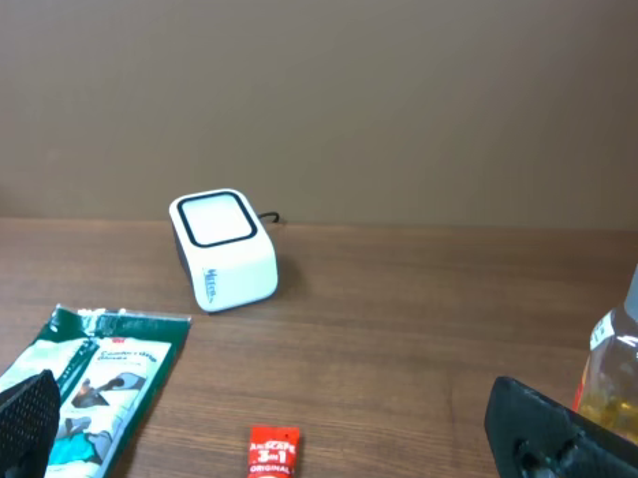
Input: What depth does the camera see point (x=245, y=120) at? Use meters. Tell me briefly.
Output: Along the camera's viewing axis, point (x=245, y=120) is 0.581m out.
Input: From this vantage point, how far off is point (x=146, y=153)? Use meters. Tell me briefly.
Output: In camera coordinates, point (x=146, y=153) has a depth of 0.612m.
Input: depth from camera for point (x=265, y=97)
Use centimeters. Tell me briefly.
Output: The distance between the lens and point (x=265, y=97) is 56.6cm.
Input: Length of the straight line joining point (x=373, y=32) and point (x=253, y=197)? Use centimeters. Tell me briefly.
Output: A string stretched from point (x=373, y=32) to point (x=253, y=197) would measure 26.5cm.
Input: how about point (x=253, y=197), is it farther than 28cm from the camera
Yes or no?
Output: Yes
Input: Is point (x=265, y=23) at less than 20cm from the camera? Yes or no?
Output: No
